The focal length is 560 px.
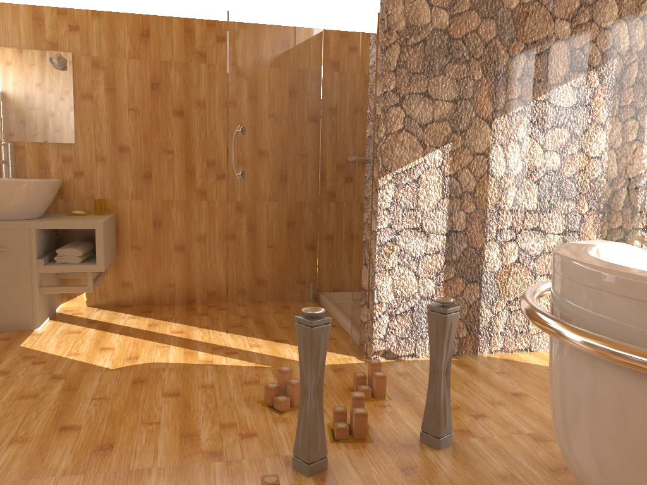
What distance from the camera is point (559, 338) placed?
114 cm

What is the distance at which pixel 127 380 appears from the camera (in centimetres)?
228

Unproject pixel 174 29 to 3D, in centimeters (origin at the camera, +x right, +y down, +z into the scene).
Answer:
(-89, -127, 335)

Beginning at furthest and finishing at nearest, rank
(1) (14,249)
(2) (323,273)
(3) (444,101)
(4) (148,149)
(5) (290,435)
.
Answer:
(2) (323,273), (4) (148,149), (1) (14,249), (3) (444,101), (5) (290,435)

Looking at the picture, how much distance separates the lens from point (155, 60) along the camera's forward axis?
132 inches

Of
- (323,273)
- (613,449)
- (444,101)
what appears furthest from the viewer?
(323,273)

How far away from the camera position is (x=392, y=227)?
249cm

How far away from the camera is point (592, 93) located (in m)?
2.63

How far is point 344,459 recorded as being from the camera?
5.59ft

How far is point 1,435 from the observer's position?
180cm

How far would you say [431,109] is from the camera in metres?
2.46

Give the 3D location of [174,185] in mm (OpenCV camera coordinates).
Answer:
(-924, -353, 3464)

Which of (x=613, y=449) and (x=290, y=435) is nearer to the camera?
(x=613, y=449)

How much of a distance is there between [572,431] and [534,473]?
473 millimetres

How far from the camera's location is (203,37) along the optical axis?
3.39 meters

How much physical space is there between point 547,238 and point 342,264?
4.78 ft

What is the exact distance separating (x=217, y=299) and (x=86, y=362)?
121cm

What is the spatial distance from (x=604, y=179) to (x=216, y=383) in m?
2.04

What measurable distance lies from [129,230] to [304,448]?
7.40 ft

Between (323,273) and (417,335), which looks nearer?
(417,335)

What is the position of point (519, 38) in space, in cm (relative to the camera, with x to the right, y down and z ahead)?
(88, -92, 251)

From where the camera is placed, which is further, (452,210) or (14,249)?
(14,249)

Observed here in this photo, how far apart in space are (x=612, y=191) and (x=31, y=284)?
9.69 ft
